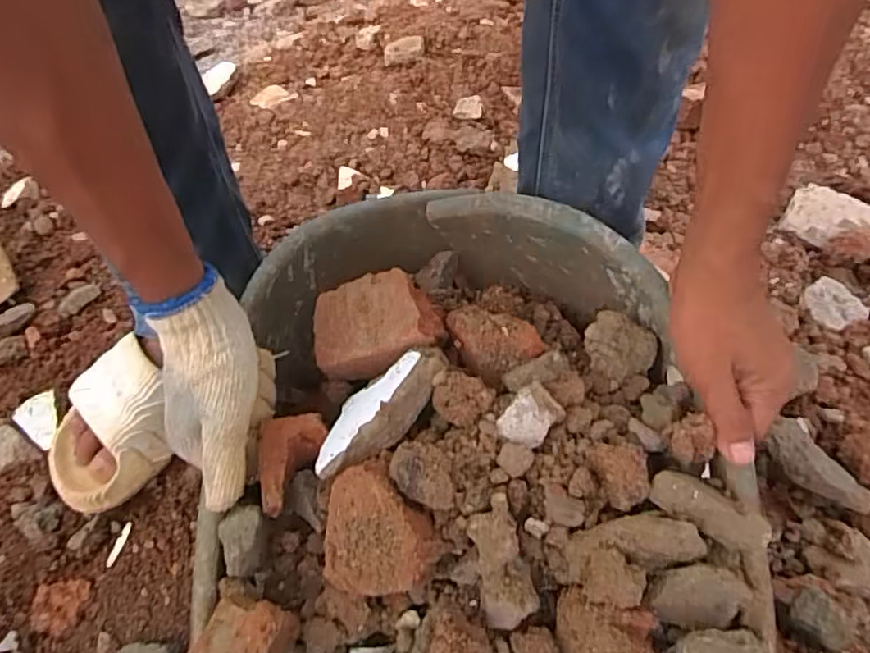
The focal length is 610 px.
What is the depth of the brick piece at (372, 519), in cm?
35.2
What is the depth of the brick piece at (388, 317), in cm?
45.0
